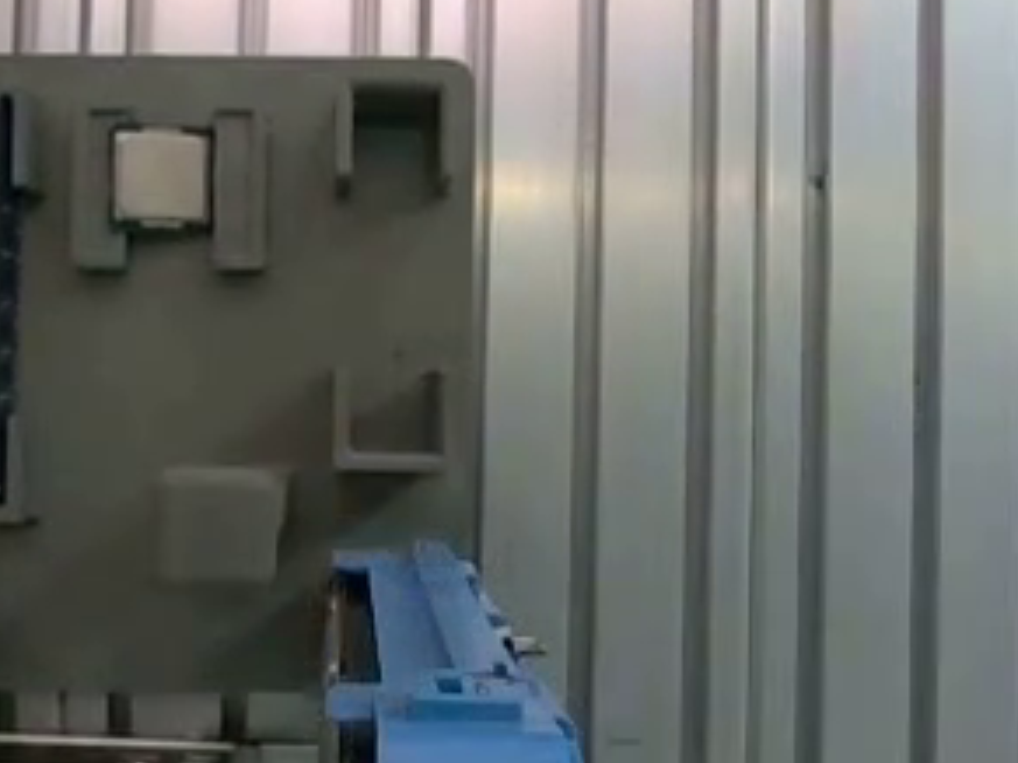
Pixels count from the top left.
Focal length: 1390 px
Let me know whether the small silver chip exceeds 5 centimeters in width. Reply YES or NO.
NO
Estimate the camera's range to the small silver chip. In cm, please.
46.8 centimeters
